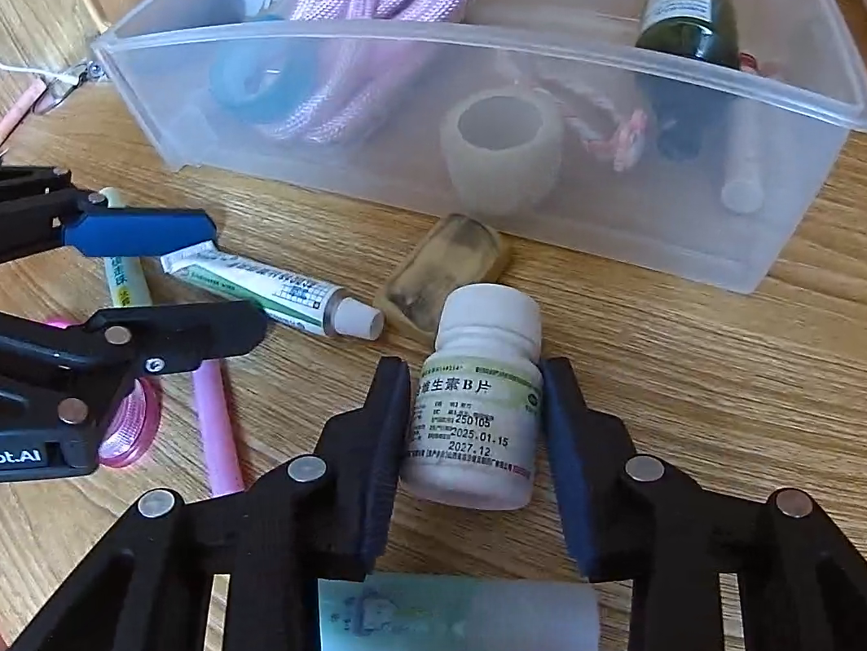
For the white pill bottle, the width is 1.0 inches.
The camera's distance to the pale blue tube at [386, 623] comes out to 3.2 inches.
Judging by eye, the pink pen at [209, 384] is 5.3 inches from the camera.
